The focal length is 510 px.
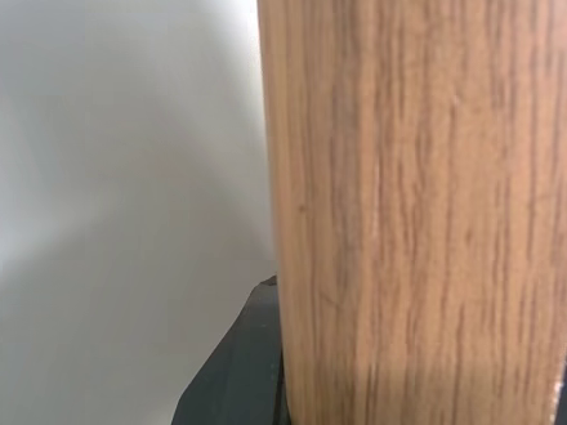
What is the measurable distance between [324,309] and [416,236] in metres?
0.012

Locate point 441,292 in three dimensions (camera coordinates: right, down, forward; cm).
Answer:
(1.6, 0.8, 4.9)

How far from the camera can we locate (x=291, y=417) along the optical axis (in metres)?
0.060

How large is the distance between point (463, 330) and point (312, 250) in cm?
1.7

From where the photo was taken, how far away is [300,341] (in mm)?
55

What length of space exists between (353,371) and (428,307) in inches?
0.40

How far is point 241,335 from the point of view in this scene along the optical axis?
0.070 m

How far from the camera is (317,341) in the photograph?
5.3cm

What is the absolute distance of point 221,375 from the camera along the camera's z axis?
0.211ft

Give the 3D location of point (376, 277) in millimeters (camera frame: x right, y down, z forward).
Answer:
(9, 6, 49)

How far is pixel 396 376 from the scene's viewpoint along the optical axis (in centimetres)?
5.1

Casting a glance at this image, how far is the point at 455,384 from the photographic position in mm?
51

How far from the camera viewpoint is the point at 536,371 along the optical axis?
0.051 m

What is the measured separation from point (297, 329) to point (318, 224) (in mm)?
13

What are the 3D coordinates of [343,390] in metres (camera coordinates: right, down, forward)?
(0.006, 0.019, 0.052)

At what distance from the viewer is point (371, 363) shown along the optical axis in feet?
0.167
